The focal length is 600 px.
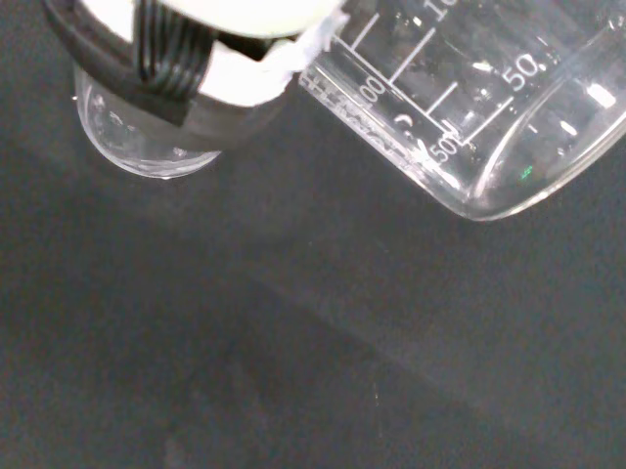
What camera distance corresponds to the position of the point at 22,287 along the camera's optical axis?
8.79 inches

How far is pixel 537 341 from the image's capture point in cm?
29.5

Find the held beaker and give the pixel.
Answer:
(469, 108)

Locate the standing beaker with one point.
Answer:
(148, 132)

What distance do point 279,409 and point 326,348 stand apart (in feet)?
0.107

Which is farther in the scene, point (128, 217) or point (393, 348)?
point (393, 348)

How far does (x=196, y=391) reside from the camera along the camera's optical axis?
0.768ft

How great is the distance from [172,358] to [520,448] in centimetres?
16.3

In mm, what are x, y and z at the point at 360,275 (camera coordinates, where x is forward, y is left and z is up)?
(272, -20, -18)

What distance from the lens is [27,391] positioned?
0.215 meters

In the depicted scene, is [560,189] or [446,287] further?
[560,189]

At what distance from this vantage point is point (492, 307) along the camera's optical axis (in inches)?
11.46

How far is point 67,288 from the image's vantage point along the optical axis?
22.9cm

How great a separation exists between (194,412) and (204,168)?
0.336 feet

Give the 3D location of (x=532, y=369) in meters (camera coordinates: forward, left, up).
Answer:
(0.289, -0.104, -0.065)

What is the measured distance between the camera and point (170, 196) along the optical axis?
0.828 feet

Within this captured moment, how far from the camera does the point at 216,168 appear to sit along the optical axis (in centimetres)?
26.3

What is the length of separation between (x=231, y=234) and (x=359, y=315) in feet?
0.220

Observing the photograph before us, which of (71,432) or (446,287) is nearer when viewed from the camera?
(71,432)
